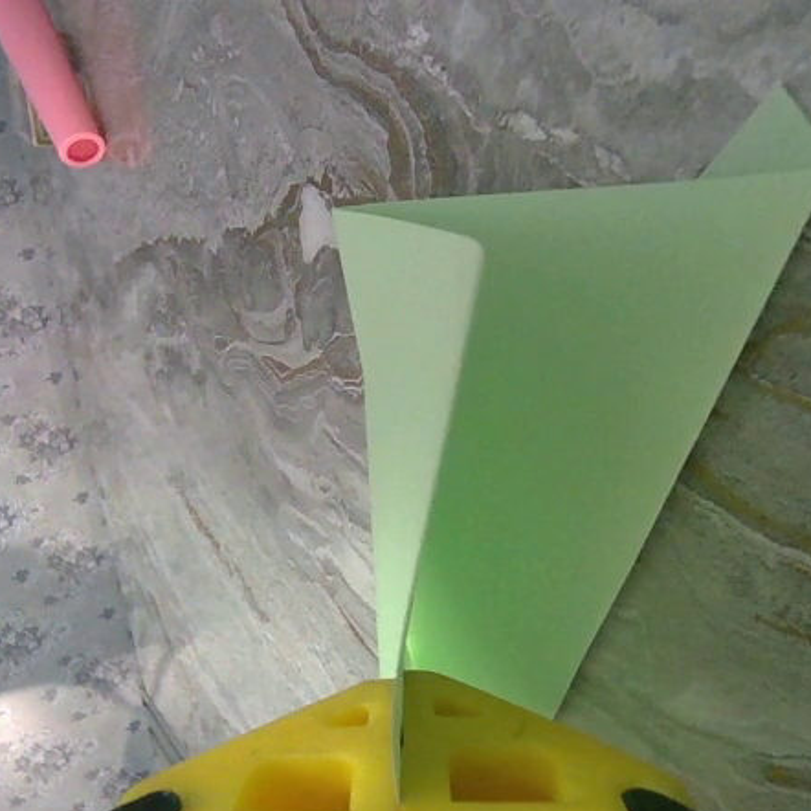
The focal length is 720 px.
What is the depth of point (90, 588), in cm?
68.0
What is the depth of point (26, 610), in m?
0.65
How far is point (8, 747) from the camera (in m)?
0.64
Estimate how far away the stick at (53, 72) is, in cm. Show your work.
Physical span ≈ 2.5 cm
Edge pixels: (24, 88), (71, 63)
Span in pixels = √((71 - 24)² + (88 - 63)²) = 53 px
Depth = focal length · physical span / span in pixels = 720 · 2.5 / 53 = 34.0 cm
